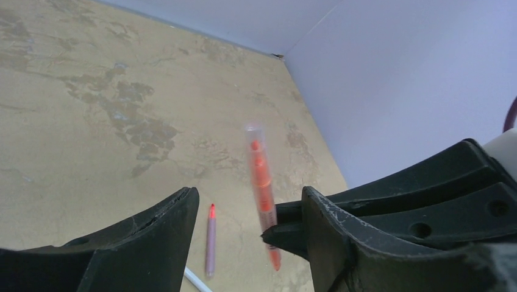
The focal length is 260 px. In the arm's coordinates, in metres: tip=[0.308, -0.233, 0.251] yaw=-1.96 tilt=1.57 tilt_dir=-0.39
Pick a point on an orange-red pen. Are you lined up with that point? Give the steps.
Orange-red pen: at (261, 183)
Going straight down, the gripper lands at: (118, 281)
Gap right in the image: about -0.009 m, ignoring height (the point only appears right of the landing spot because of the viewpoint)
Gap up in the image: about -0.009 m, ignoring height (the point only appears above the landing spot because of the viewpoint)
Image right, in the arm's axes = (cos(yaw), sin(yaw)) = (cos(-1.96), sin(-1.96)) = (-0.379, -0.925)
Image up, in the arm's axes = (-sin(yaw), cos(yaw)) = (0.925, -0.379)
Move = gap right * image right + gap up * image up = -0.009 * (-0.379, -0.925) + (-0.009) * (0.925, -0.379) = (-0.005, 0.012) m
New position = tip + move = (0.308, -0.233) + (-0.005, 0.012) = (0.303, -0.221) m
Distance to move = sqrt((-0.005)^2 + 0.012^2) = 0.013 m
Lined up (within 0.02 m)? 0.013 < 0.02, so yes
